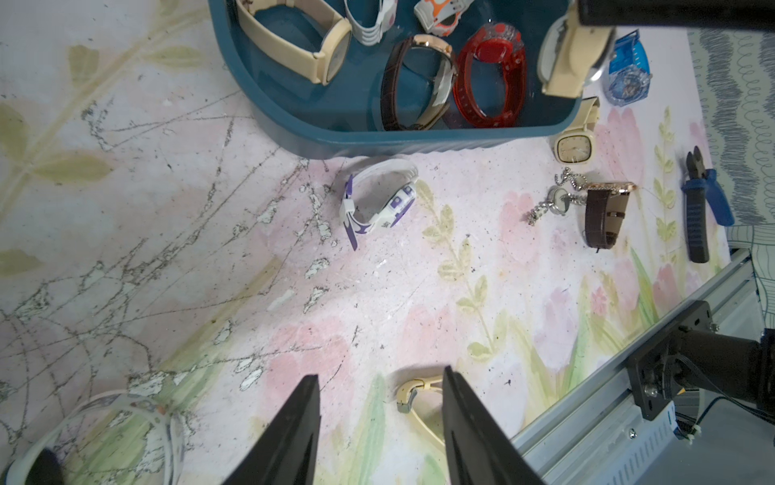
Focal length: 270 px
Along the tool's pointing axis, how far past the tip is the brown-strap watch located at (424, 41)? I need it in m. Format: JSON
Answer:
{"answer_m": 0.154}
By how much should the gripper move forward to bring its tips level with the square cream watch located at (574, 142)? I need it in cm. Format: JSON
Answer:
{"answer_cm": 21.6}
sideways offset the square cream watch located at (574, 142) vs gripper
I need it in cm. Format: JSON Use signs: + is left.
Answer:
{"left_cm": -19.1}
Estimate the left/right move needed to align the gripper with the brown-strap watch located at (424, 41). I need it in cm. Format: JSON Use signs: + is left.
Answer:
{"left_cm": -2.8}
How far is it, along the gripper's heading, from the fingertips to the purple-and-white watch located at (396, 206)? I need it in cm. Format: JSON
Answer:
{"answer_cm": 10.3}
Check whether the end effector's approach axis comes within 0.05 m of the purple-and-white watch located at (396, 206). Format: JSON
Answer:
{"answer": true}
